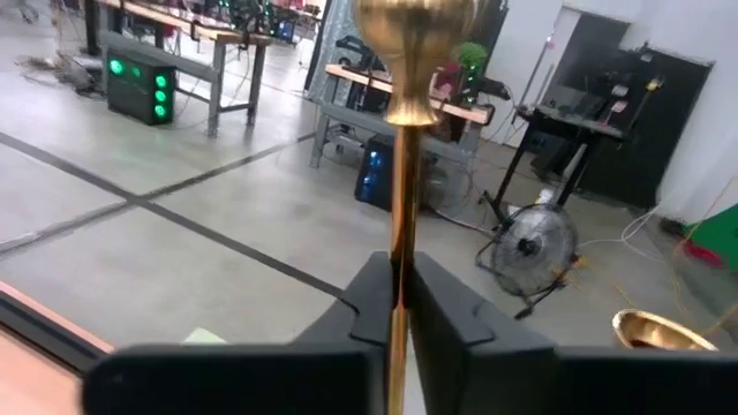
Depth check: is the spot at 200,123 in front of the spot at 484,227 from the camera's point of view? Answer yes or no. No
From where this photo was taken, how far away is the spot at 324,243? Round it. 2.2 m
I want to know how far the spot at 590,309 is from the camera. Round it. 2.3 m
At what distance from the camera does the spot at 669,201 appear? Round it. 4.3 m
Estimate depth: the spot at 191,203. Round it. 2.2 m
